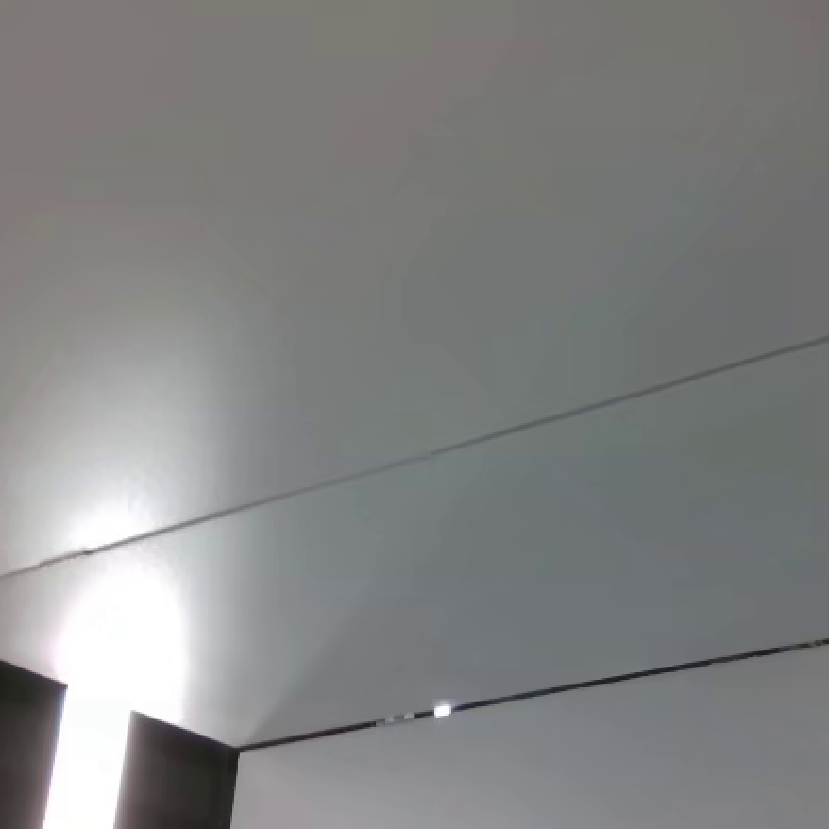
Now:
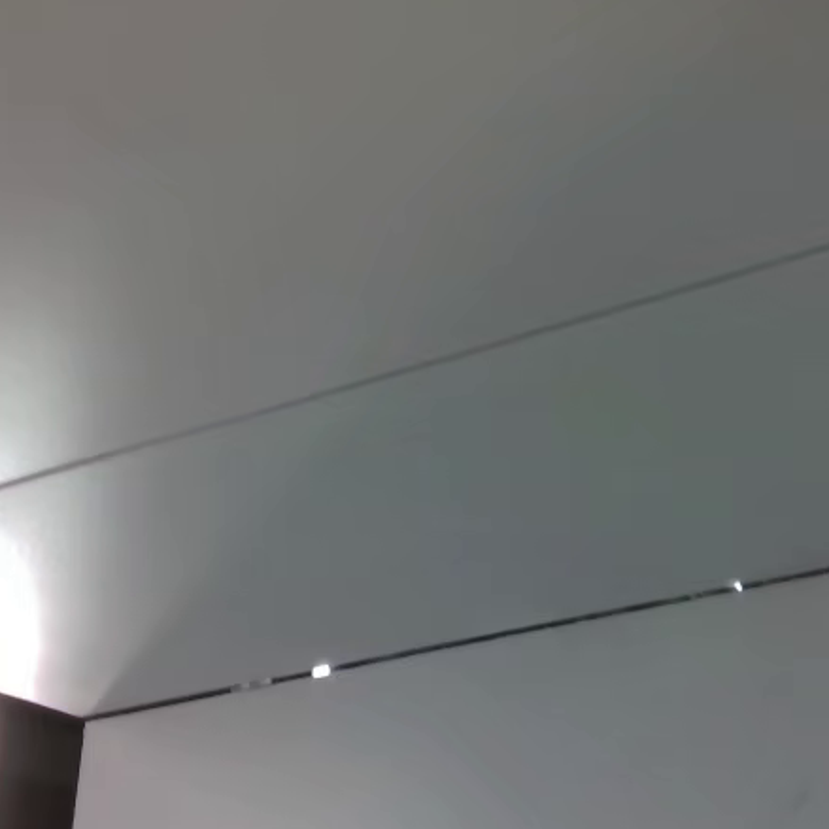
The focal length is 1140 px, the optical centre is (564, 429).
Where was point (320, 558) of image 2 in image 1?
[461, 600]
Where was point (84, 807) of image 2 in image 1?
out of view
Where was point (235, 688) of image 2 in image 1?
[380, 722]
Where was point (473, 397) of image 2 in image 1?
[610, 449]
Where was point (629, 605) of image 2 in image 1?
[756, 651]
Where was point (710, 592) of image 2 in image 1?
out of view
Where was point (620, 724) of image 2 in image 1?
[748, 768]
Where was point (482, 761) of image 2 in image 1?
[613, 801]
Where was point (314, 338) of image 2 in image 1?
[467, 397]
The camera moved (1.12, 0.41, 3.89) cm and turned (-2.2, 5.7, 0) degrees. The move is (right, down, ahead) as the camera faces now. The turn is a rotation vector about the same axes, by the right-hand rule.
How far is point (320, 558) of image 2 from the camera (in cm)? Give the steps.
Same point in image 1: (461, 600)
Lens distortion: small
Corrected for the turn = (461, 600) rotated by (2.2, -5.7, 0) degrees = (346, 558)
Shift in x = 346 − 320 = 26 px
Pixels from centre = 346 − 564 = -218 px
Depth = (focal length × move right − pixels from centre × move ahead) / shift = (1140 × 1.12 − (-218) × 3.89) / 26 = (1276.8 − (-848.02)) / 26 = 2124.82 / 26 = 81.7 cm
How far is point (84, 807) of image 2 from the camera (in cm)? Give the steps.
Same point in image 1: out of view, so can't triangulate
Depth ≈ 106.4 cm
